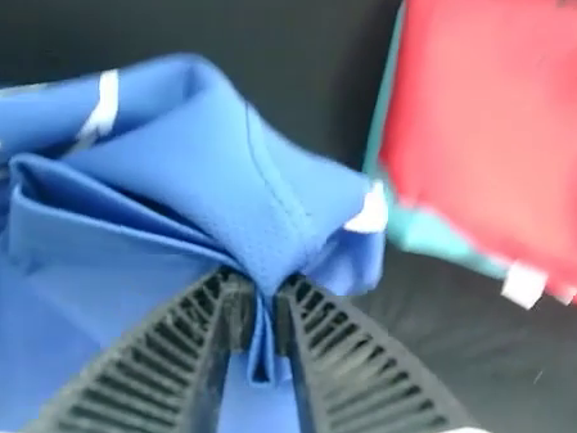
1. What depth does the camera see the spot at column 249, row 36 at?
32.5 cm
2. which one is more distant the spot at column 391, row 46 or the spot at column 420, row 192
the spot at column 391, row 46
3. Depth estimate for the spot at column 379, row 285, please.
31.1 cm
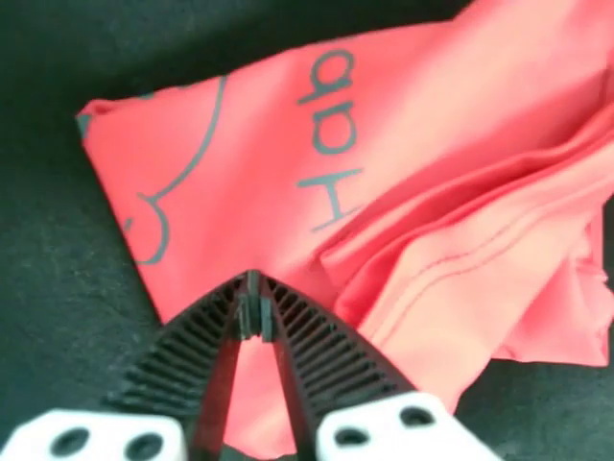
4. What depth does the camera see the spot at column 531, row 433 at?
17.2 cm
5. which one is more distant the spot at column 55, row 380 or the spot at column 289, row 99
the spot at column 55, row 380
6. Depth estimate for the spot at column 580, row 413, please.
16.9 cm
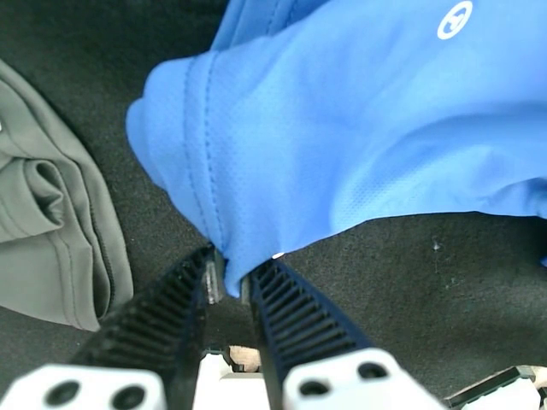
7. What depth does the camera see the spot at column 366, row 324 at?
21.7 cm
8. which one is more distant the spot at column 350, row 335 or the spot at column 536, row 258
the spot at column 536, row 258
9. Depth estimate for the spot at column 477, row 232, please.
19.0 cm
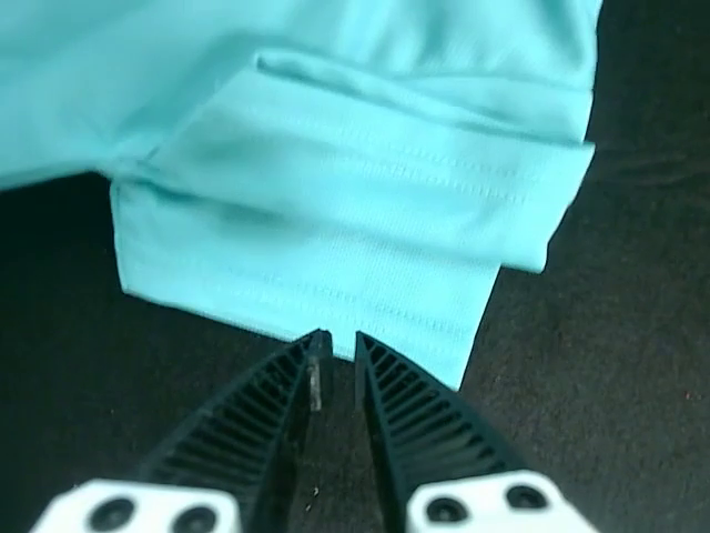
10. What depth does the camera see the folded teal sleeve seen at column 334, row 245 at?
16.2 cm
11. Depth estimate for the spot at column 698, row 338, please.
18.5 cm
